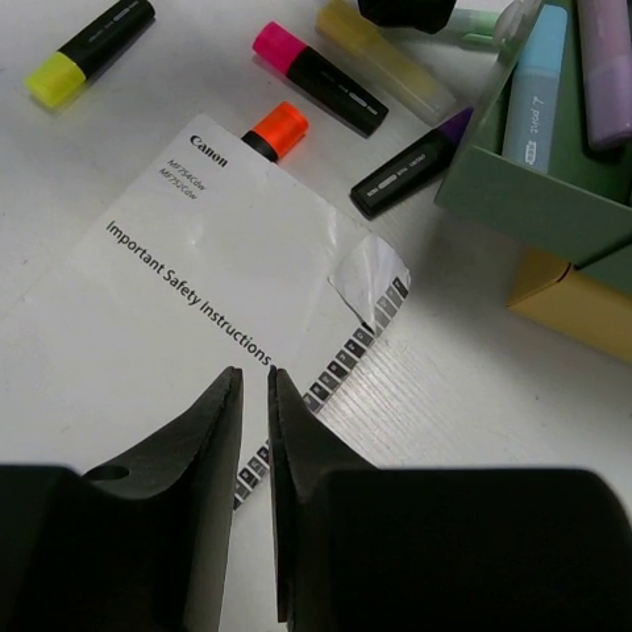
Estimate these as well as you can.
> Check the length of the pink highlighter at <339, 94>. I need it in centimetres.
10 centimeters.
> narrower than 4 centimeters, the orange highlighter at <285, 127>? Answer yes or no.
Yes.
